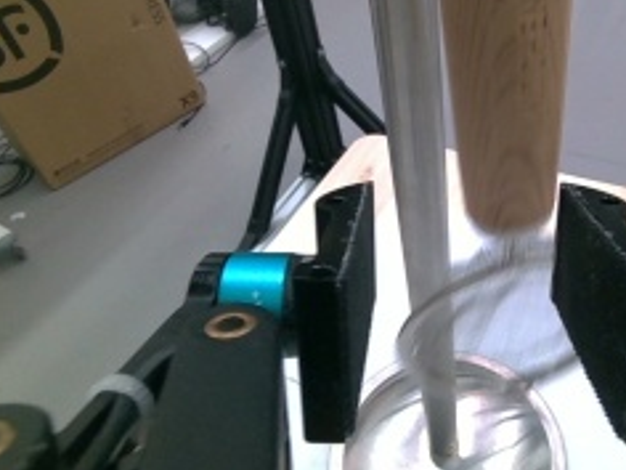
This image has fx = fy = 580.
* **nearer the camera, the spot at pixel <232, 22> or the spot at pixel <3, 115>:** The spot at pixel <3, 115>.
* **depth of the spot at pixel <3, 349>:** 135 centimeters.
* **straight-line distance the spot at pixel <96, 208> to the spot at pixel <587, 65>:** 149 centimeters.
